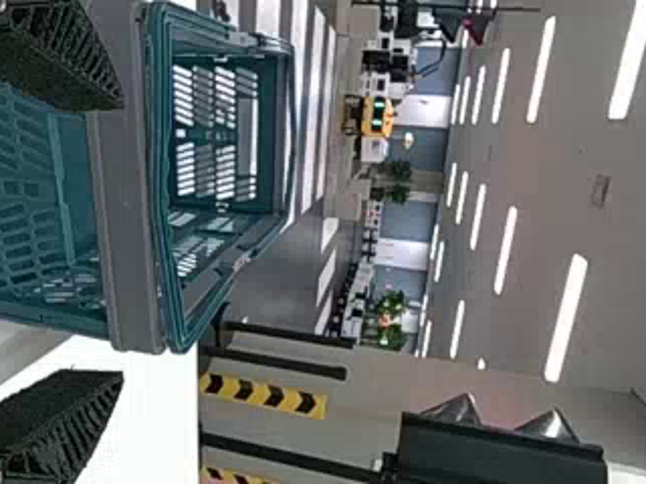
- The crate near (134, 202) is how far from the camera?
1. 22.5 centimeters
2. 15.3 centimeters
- 1. 22.5 centimeters
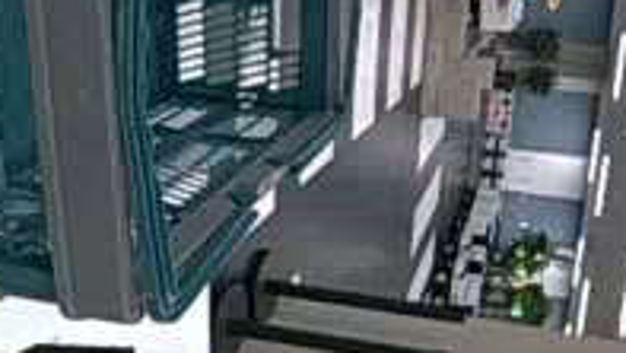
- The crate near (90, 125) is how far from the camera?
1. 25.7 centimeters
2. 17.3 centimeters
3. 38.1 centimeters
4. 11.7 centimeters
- 1. 25.7 centimeters
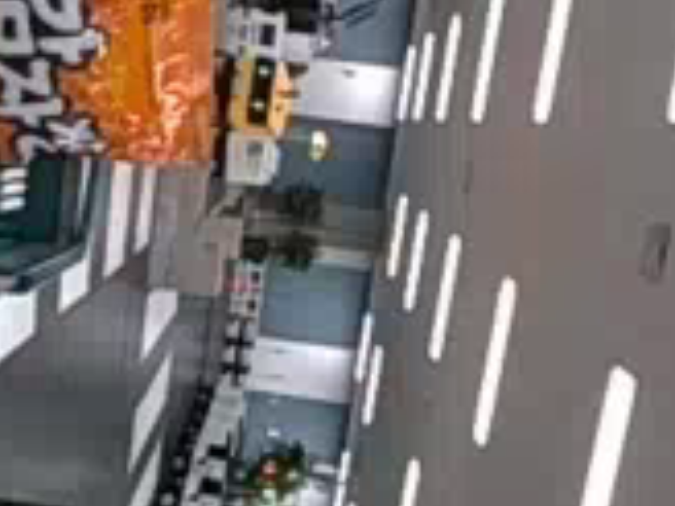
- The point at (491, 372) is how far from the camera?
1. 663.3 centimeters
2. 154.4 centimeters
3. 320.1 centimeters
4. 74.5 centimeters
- 1. 663.3 centimeters
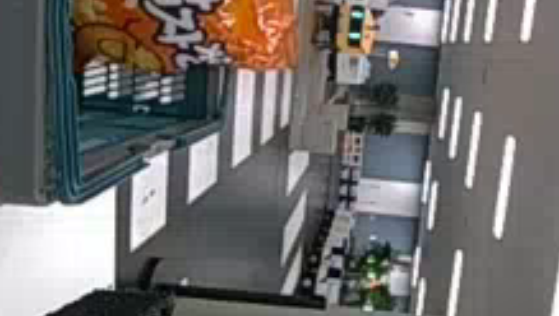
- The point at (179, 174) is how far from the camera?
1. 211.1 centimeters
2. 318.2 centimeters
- 2. 318.2 centimeters
